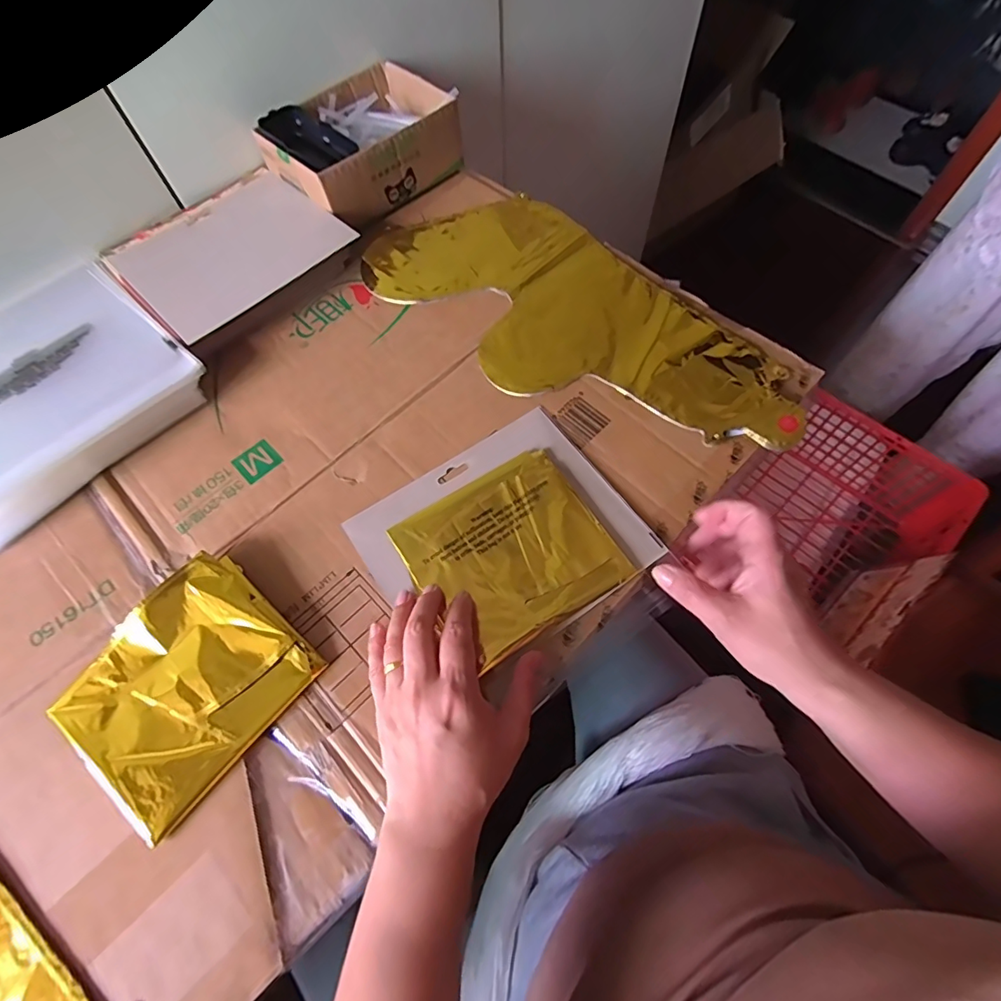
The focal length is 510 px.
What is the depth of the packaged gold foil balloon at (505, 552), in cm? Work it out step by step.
Edges: (412, 481), (571, 659)
Actual size ≈ 18.6 cm
Size in the image = √((571 - 412)² + (659 - 481)²) = 239 px
Distance from the camera = focal length · actual size / size in the image = 510 · 18.6 / 239 = 39.7 cm
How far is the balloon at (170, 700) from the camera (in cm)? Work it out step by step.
Edges: (267, 599), (96, 780)
Actual size ≈ 16.7 cm
Size in the image = √((267 - 96)² + (780 - 599)²) = 249 px
Distance from the camera = focal length · actual size / size in the image = 510 · 16.7 / 249 = 34.2 cm
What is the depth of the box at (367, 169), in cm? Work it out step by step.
Edges: (294, 185), (456, 95)
Actual size ≈ 20.5 cm
Size in the image = √((456 - 294)² + (185 - 95)²) = 185 px
Distance from the camera = focal length · actual size / size in the image = 510 · 20.5 / 185 = 56.5 cm
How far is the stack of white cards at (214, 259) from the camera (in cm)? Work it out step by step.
Edges: (141, 306), (313, 200)
Actual size ≈ 20.6 cm
Size in the image = √((313 - 141)² + (306 - 200)²) = 202 px
Distance from the camera = focal length · actual size / size in the image = 510 · 20.6 / 202 = 52.0 cm
